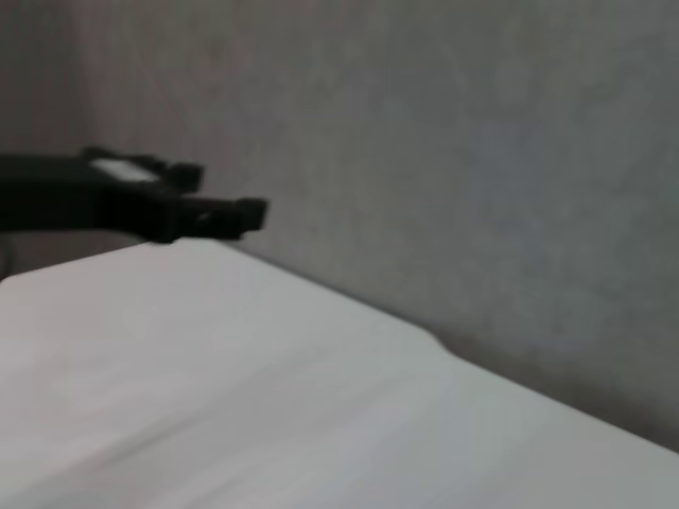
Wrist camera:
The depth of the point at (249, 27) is 732 mm.
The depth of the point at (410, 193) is 652 mm.
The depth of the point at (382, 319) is 697 mm.
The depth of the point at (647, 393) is 554 mm.
